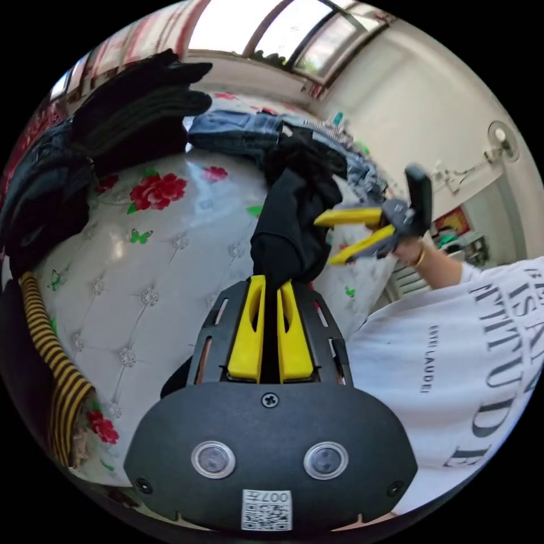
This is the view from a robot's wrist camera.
the spot at (180,348) depth estimate = 21.3cm
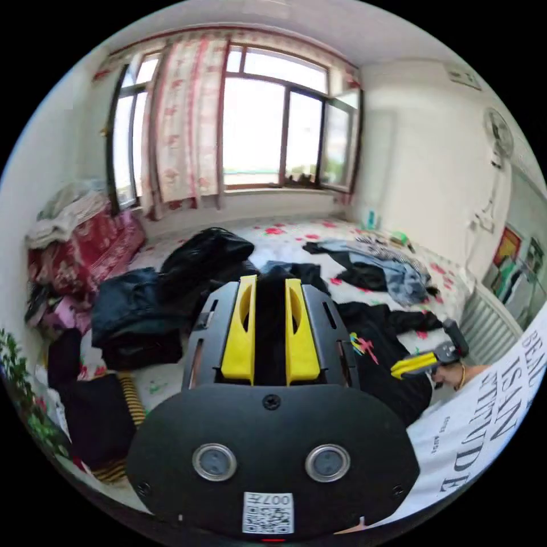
the spot at (280,160) depth estimate = 181.0cm
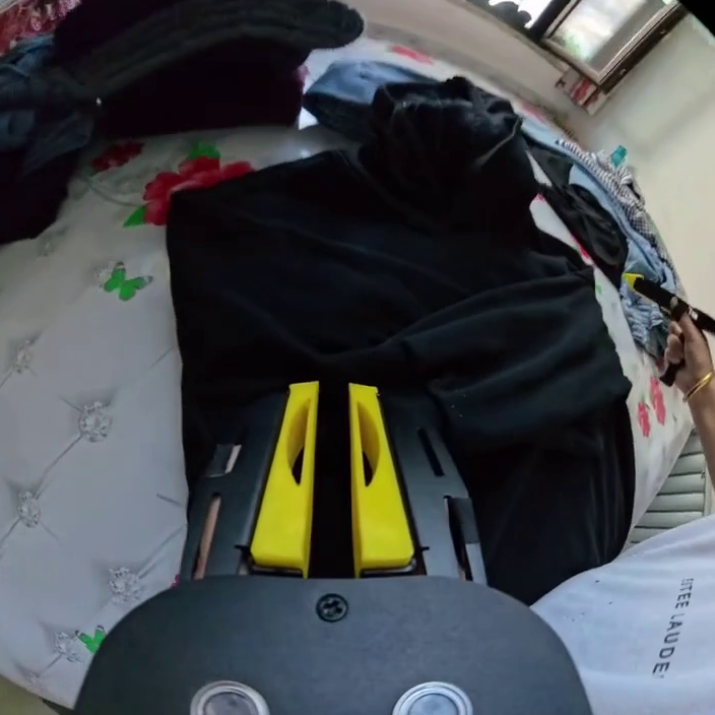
the spot at (236,598) depth estimate = 4.0cm
